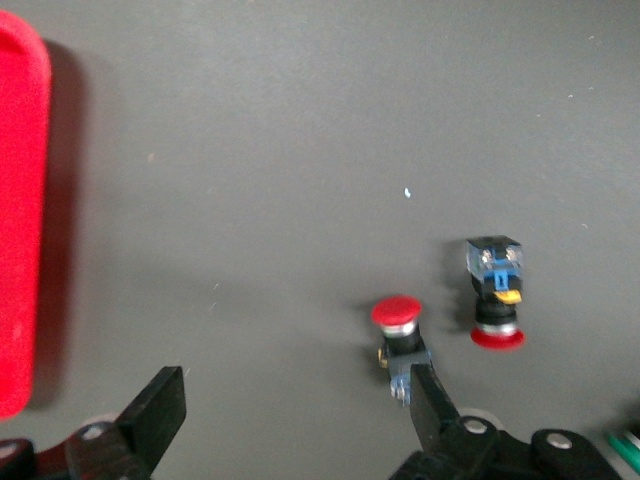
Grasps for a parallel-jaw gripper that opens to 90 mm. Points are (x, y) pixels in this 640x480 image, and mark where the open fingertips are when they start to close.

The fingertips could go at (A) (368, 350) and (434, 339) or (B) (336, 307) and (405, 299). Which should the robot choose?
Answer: A

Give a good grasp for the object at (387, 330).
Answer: [[364, 350], [438, 336]]

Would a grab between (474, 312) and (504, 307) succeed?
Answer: No

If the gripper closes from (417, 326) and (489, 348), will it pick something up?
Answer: No

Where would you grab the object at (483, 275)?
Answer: [[456, 290], [523, 284]]

